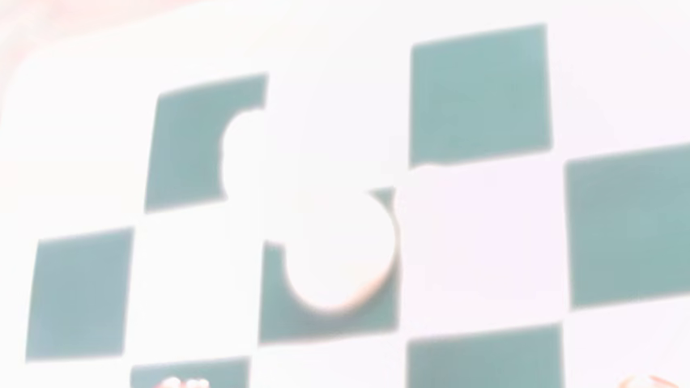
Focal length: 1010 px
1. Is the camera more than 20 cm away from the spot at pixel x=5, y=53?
Yep
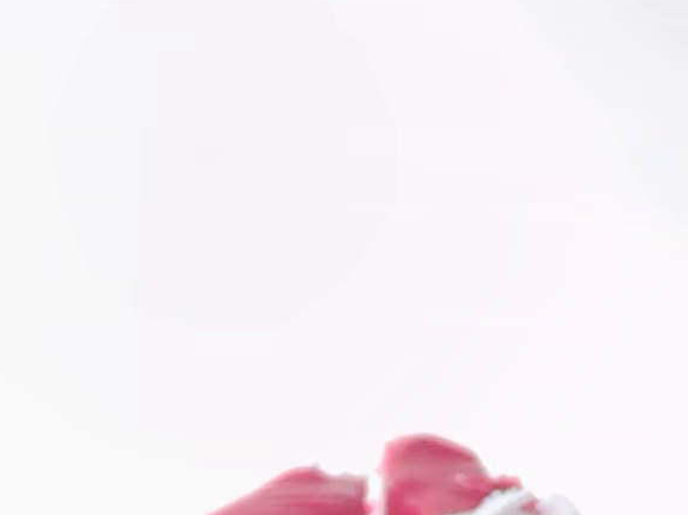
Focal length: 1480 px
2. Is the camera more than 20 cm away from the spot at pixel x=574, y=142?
Yep
